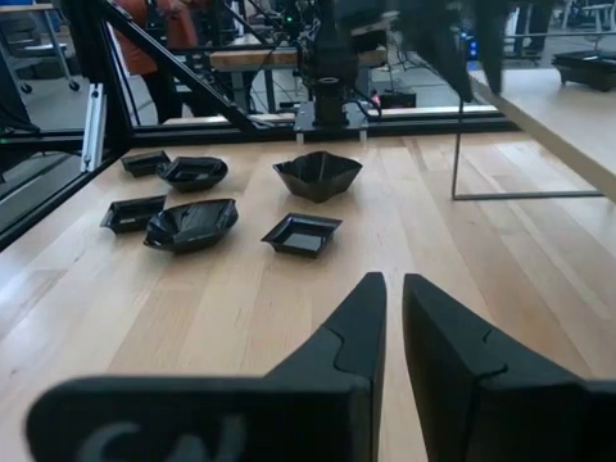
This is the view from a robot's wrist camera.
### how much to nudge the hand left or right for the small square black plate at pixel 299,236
2.7 in left or so.

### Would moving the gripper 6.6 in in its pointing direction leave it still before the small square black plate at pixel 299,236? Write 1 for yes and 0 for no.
1

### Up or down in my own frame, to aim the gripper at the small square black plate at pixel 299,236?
Shift down.

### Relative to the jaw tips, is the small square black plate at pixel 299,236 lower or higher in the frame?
In the frame, the small square black plate at pixel 299,236 appears higher than the jaw tips.

